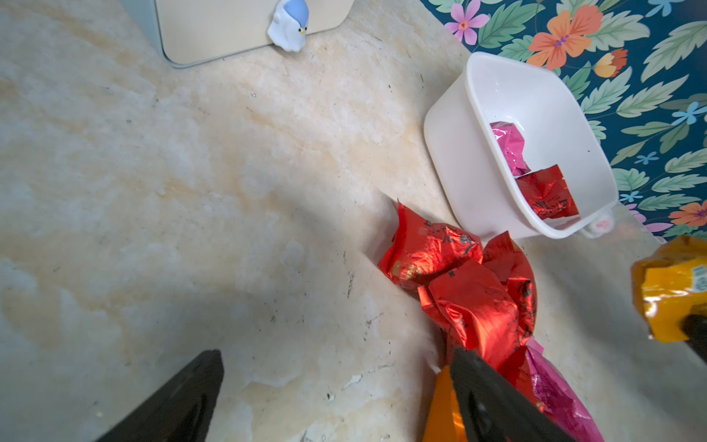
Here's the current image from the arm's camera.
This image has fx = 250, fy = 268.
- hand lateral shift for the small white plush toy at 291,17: Left by 3.6 cm.
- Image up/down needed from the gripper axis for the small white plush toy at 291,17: Up.
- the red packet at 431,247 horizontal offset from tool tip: Right by 6.0 cm.
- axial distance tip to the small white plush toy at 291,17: 14.7 cm.
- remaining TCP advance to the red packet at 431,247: 8.1 cm.
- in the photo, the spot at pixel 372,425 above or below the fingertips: Below.
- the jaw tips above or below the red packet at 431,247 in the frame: Below.
